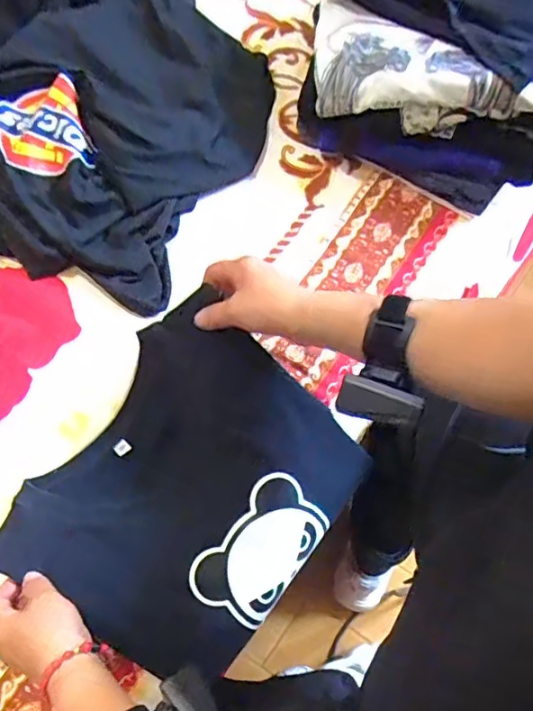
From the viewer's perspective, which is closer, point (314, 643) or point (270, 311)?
point (270, 311)

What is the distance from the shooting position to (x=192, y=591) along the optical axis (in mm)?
495

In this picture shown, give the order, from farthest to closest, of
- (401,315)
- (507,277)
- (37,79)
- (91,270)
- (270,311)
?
1. (507,277)
2. (37,79)
3. (91,270)
4. (270,311)
5. (401,315)

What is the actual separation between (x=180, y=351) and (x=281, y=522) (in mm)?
197

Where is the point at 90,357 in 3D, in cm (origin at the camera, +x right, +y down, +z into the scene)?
(-19.7, 0.9, 62.6)

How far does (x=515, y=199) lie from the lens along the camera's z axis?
70.4 centimetres

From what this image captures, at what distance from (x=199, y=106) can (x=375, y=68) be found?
0.221m

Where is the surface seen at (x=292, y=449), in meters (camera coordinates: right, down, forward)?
(0.026, 0.097, 0.530)

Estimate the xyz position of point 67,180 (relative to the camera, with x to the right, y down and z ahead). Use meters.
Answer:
(-0.224, -0.187, 0.676)

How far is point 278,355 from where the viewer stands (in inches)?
24.23

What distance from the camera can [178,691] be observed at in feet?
1.146

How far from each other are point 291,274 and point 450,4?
30.7 cm

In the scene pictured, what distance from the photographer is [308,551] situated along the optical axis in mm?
538

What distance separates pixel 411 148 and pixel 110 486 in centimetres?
50.9

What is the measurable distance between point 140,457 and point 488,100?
0.510 m

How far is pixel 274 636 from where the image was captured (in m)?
0.884

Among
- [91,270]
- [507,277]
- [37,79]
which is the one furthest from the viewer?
[507,277]

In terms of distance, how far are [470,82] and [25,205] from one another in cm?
49.8

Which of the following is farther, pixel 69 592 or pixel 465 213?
pixel 465 213

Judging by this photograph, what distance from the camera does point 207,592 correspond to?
499 millimetres

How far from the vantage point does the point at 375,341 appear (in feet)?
1.408

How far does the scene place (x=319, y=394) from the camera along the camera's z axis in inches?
23.75

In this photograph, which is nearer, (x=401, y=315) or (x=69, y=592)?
(x=401, y=315)
